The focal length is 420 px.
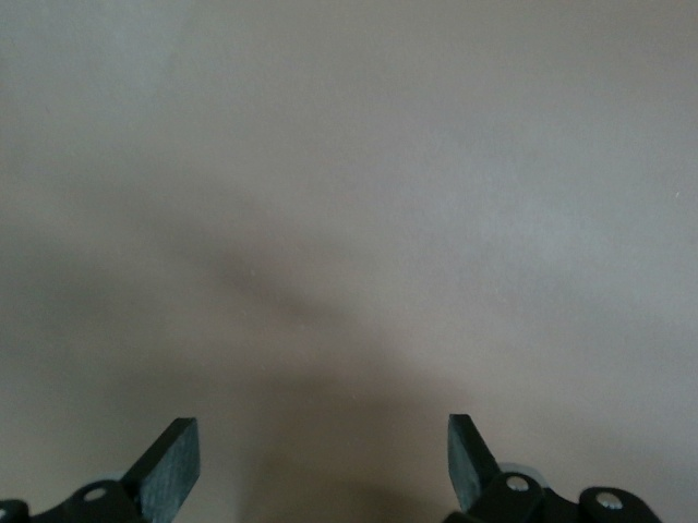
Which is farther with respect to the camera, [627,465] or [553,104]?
[627,465]

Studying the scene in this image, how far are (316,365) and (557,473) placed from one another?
24.2cm

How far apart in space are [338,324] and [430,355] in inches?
3.34

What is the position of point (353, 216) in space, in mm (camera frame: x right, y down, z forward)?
(1, -42, 354)

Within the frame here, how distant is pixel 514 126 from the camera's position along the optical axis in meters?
0.340

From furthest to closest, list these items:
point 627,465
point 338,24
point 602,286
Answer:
point 627,465
point 602,286
point 338,24

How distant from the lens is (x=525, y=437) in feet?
1.243

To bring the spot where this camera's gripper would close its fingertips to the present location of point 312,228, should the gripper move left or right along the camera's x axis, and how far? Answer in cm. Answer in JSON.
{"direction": "left", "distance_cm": 2.3}

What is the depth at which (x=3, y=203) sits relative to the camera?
1.187 ft

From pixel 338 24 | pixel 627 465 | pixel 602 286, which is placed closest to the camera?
pixel 338 24

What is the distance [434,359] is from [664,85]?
11.31 inches

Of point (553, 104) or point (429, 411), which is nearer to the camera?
point (553, 104)

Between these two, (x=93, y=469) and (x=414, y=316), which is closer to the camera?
(x=414, y=316)

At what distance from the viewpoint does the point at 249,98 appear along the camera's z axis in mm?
343

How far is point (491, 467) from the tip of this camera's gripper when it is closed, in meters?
0.069

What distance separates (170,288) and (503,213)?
0.292 metres

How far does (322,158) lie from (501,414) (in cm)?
27.3

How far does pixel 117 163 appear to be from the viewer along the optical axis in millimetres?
354

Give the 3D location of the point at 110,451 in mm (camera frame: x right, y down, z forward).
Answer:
(-228, 175, 394)

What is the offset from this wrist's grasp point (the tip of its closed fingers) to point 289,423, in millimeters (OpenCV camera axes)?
(-47, 81, 220)

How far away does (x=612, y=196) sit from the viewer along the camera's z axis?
1.133ft

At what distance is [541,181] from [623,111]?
0.083 meters

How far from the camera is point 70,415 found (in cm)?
39.0

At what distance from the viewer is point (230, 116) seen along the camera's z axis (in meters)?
0.345

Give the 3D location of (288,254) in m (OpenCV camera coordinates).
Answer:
(-0.054, -0.010, 0.361)

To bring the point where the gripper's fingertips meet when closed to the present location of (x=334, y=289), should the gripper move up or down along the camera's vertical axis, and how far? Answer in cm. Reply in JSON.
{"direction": "up", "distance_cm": 4.2}

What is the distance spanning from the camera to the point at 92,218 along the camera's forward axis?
36.1 centimetres
